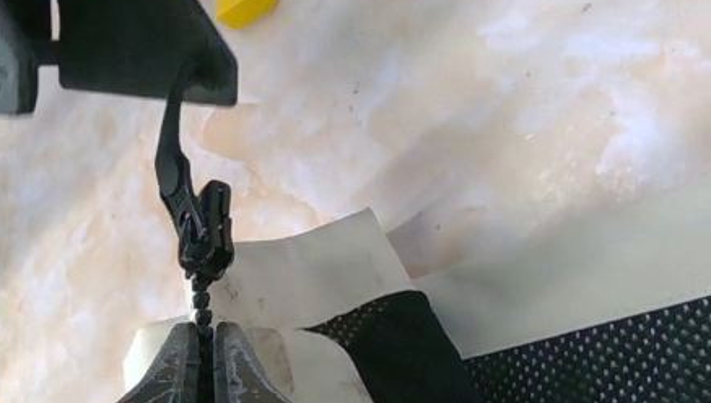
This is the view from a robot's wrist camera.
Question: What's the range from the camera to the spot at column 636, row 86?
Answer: Looks like 19.6 centimetres.

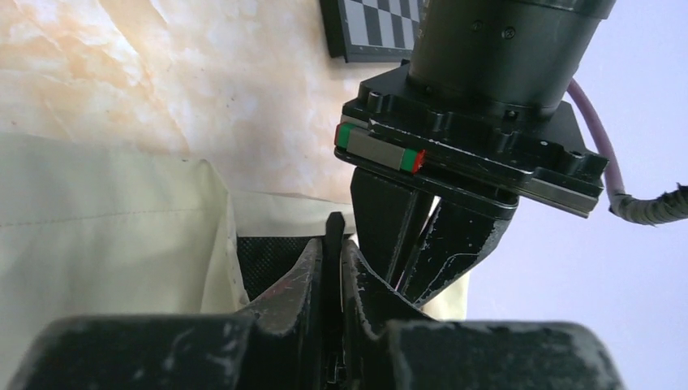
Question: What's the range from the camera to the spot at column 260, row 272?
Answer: Looks like 22.0 centimetres.

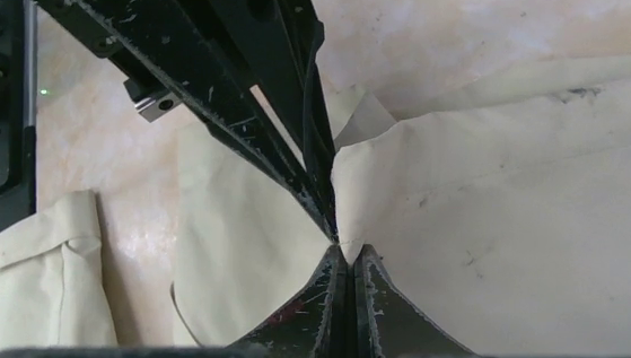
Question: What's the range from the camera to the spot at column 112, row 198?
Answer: Looks like 35.4 centimetres.

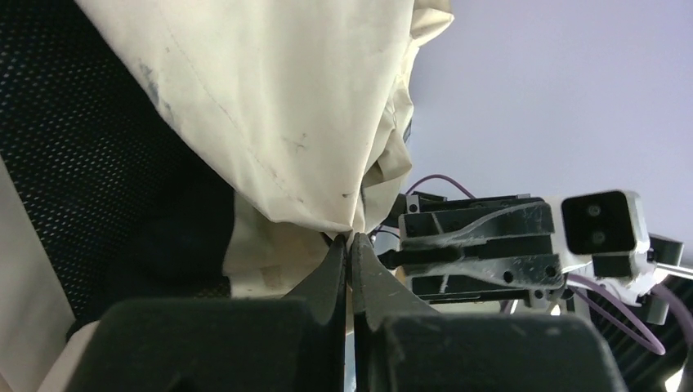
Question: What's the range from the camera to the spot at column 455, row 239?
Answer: Looks like 19.4 centimetres.

